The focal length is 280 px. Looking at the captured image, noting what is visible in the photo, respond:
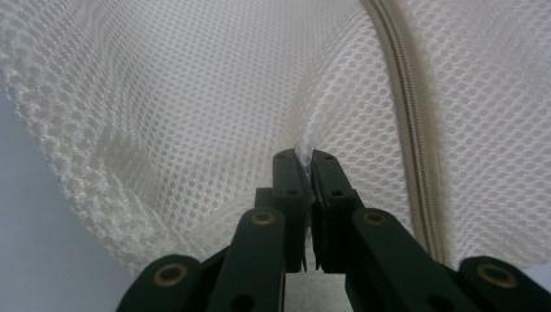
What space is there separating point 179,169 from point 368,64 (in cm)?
10.8

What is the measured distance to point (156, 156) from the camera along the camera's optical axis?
14.8 cm

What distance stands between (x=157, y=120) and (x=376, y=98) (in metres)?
0.117

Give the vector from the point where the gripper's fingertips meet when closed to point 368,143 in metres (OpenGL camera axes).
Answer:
(0.036, 0.014, -0.024)

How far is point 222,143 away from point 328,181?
0.085m

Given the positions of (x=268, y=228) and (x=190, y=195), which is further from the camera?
(x=190, y=195)

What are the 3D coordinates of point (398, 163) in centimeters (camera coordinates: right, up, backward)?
(5.9, -0.3, -13.6)

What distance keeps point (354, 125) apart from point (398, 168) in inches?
1.17

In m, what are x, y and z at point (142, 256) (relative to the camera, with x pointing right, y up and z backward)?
(-0.043, -0.032, -0.090)

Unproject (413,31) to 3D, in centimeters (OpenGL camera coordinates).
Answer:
(6.4, 5.7, -12.9)

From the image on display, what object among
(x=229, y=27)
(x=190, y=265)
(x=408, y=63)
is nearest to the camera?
(x=190, y=265)

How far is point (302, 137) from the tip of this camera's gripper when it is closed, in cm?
2.2

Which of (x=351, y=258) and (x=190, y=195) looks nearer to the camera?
(x=351, y=258)

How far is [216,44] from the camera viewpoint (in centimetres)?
17.9

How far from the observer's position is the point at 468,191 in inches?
5.74

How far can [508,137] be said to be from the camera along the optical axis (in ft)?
0.441

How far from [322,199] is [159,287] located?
0.162 ft

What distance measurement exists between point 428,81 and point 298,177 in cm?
9.2

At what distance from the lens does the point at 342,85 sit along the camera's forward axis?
0.133 metres

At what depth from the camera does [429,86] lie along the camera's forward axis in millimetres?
138

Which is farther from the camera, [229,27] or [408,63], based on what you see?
[229,27]

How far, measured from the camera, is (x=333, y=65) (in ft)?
0.442

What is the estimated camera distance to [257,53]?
182 millimetres

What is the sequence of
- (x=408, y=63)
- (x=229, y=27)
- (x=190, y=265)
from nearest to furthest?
1. (x=190, y=265)
2. (x=408, y=63)
3. (x=229, y=27)

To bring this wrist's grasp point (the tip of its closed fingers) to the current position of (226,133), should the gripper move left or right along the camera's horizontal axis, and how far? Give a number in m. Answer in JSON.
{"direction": "left", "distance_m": 0.038}

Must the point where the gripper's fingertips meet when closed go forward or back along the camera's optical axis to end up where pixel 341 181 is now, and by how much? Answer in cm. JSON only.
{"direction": "back", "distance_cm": 2.6}

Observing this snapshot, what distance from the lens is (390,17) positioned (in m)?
0.132
